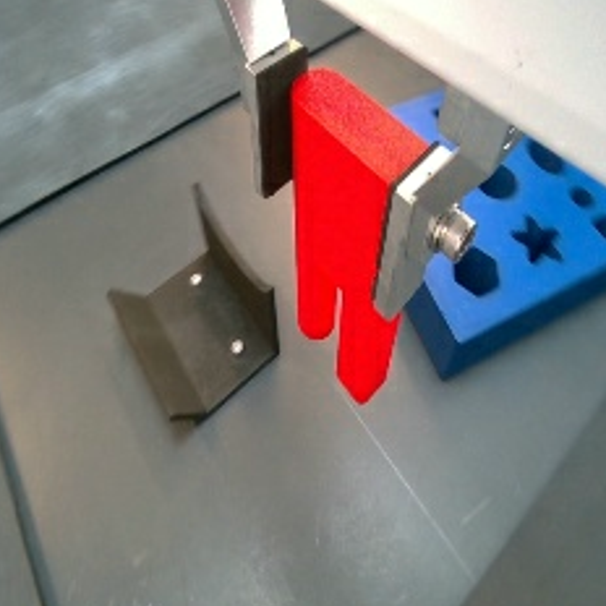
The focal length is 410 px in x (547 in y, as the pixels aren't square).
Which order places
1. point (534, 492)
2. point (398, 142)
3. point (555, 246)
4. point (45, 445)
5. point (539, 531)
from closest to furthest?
point (398, 142)
point (539, 531)
point (534, 492)
point (45, 445)
point (555, 246)

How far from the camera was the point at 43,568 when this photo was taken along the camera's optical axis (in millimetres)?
301

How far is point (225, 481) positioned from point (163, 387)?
7.6cm

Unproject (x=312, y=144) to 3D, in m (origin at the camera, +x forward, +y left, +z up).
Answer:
(0.140, -0.003, 0.040)

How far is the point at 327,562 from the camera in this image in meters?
0.300

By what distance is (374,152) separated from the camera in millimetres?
124

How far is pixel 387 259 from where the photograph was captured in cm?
12.2

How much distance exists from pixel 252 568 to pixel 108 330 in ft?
0.718

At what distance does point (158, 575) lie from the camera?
0.975 ft

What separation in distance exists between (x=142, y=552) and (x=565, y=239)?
0.413 m

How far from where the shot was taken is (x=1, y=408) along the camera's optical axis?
0.359 metres

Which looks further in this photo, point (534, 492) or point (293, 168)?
point (534, 492)

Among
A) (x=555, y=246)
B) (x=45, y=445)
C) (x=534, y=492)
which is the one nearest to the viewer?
(x=534, y=492)

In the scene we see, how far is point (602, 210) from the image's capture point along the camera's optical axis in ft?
1.276

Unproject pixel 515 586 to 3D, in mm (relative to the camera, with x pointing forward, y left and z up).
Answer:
(269, -143, -143)

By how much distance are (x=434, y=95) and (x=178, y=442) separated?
1.298 feet

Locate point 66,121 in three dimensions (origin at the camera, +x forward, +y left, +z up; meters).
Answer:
(0.477, 0.276, 0.159)

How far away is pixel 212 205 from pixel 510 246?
1.024 feet

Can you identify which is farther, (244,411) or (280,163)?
(244,411)

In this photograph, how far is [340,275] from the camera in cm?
16.0

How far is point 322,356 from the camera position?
379 millimetres

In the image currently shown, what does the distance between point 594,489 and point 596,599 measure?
7.2 centimetres

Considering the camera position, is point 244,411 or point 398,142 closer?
point 398,142
